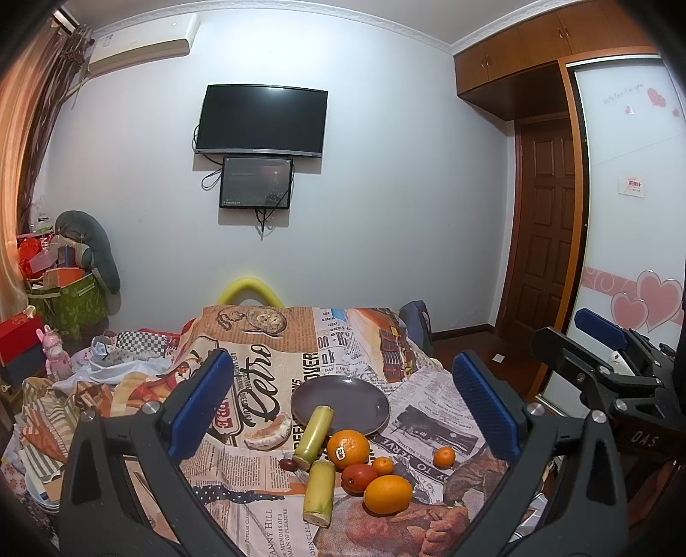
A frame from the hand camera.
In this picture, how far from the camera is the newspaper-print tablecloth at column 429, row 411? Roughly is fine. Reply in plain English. Maybe 48 cm.
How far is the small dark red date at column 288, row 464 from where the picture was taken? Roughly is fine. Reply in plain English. Around 32 cm.
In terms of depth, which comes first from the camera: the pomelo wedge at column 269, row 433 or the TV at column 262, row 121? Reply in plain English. the pomelo wedge
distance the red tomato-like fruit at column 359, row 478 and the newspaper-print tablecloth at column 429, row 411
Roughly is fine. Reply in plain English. I'd say 25 cm.
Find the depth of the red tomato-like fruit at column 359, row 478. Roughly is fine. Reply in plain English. Roughly 28 cm from the viewpoint.
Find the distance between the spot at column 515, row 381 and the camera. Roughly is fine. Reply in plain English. Roughly 144 cm.
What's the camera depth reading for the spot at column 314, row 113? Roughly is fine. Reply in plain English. Maybe 131 cm.
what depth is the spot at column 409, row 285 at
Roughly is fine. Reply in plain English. Depth: 185 cm.
